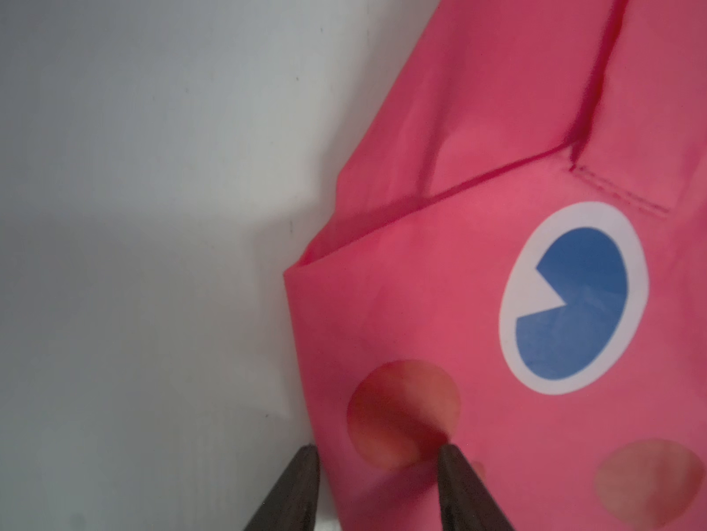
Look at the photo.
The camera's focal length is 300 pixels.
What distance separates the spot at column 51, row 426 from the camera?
Approximately 8.4 centimeters.
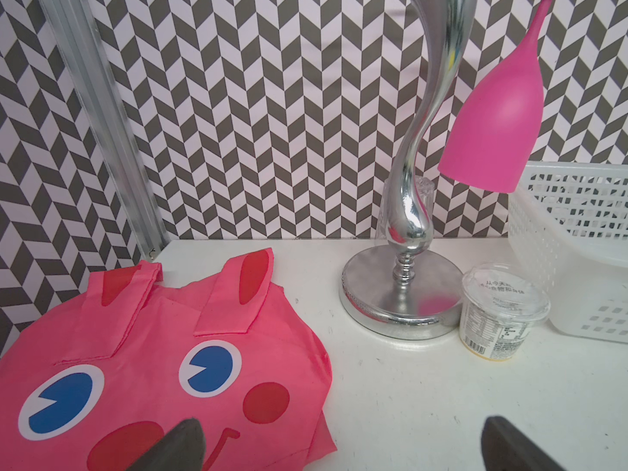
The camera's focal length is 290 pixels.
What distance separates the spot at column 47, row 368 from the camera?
Approximately 25.6 centimeters.
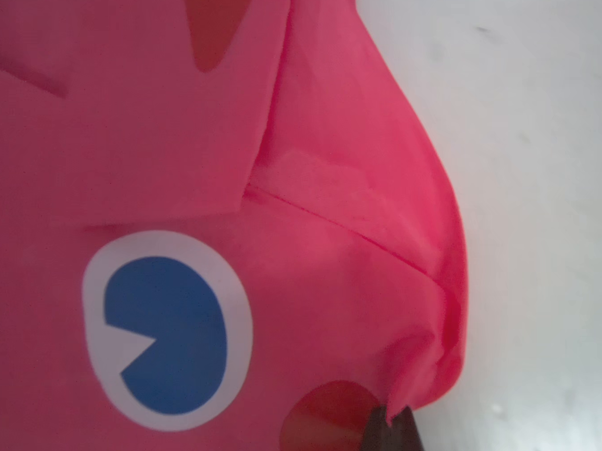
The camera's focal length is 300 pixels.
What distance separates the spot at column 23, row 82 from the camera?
Approximately 13.4 centimeters.
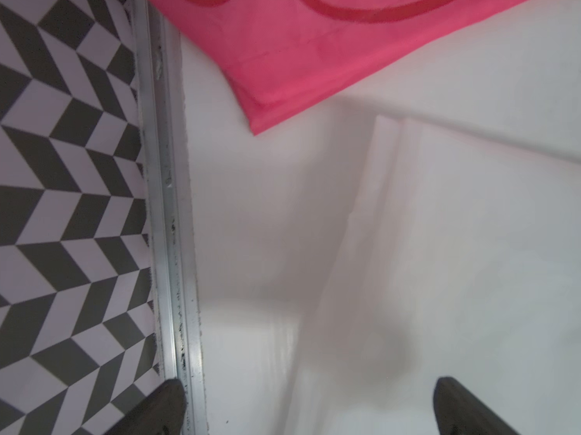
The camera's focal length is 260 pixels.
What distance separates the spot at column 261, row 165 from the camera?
Approximately 14.4 centimeters.
